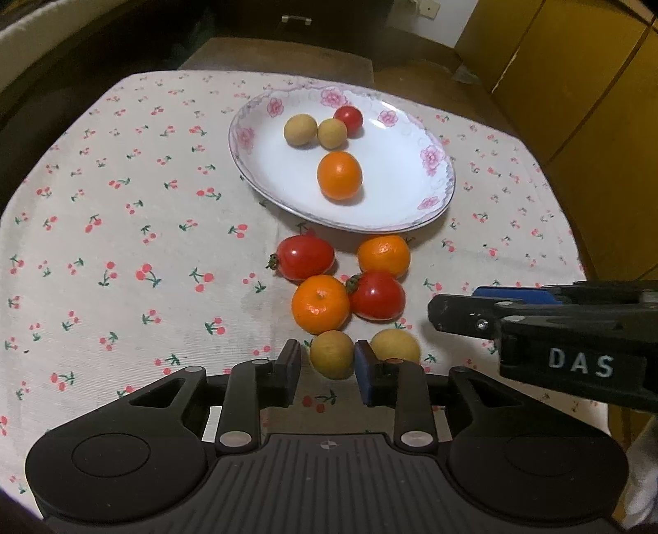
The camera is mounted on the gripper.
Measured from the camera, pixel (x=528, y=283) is 0.243 m away.
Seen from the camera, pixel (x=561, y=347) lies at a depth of 0.069 m.
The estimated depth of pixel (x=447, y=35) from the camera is 1.009 m.
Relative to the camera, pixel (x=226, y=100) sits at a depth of 0.278 m.
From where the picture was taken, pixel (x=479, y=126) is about 0.351 m away.
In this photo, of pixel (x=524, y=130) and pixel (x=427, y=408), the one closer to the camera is pixel (x=427, y=408).
